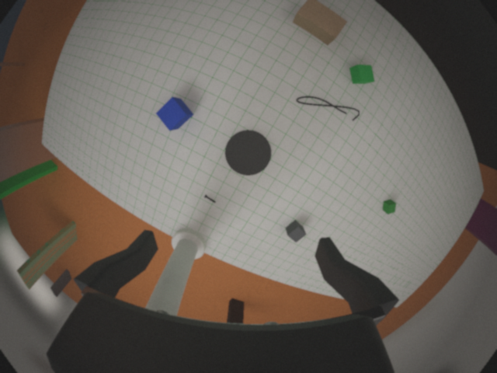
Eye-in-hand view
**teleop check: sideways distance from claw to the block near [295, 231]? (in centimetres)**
My estimate is 10.8 centimetres to the right.

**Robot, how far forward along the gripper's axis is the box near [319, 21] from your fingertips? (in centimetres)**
It's 23.6 centimetres.

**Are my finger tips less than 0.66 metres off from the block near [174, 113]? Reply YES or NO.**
YES.

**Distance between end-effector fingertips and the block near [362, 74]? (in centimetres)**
Around 37.8 centimetres to the block near [362, 74].

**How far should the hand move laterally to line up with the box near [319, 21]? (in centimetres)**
Estimate: 13.4 centimetres to the right.

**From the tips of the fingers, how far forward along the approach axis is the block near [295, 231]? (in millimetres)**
About 247 millimetres.

